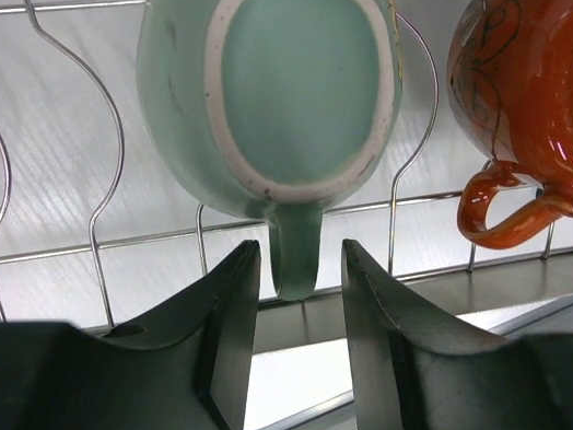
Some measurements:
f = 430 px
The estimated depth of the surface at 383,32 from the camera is 9.0 cm.
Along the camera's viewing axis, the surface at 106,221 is 20.6 cm out.
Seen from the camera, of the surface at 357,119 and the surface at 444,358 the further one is the surface at 357,119.
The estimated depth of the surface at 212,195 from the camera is 11.2 cm.
